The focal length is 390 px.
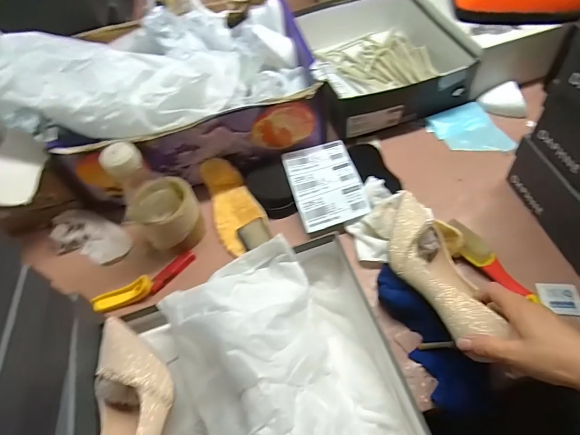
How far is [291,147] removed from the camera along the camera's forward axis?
651mm

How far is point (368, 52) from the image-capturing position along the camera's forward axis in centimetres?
80.5

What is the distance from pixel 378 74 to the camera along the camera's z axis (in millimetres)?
759

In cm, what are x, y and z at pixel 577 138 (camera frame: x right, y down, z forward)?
(34.5, -9.5, 44.3)

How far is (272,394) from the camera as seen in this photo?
1.240ft

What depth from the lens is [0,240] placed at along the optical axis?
0.38 meters

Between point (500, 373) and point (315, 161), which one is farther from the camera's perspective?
point (315, 161)

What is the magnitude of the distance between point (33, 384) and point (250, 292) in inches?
8.50

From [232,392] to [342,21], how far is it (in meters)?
0.86

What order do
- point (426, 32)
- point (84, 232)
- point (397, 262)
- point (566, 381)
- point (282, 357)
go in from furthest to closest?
point (426, 32)
point (84, 232)
point (397, 262)
point (282, 357)
point (566, 381)

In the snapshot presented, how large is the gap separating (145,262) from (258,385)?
33.5cm

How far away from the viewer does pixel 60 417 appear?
0.40 m

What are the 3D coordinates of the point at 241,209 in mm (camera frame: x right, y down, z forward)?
(-75, -12, 615)

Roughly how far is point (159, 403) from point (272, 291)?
0.17 meters

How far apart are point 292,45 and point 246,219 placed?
31.1 centimetres

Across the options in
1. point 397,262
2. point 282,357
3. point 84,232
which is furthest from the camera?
point 84,232

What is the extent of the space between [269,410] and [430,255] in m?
0.30

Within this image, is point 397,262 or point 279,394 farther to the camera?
point 397,262

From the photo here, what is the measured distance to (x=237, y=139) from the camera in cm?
60.2

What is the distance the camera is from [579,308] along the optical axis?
0.47 metres

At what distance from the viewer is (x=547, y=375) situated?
0.33 meters

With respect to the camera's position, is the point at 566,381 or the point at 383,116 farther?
the point at 383,116

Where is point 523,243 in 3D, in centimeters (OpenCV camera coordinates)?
(34.1, 3.7, 54.3)
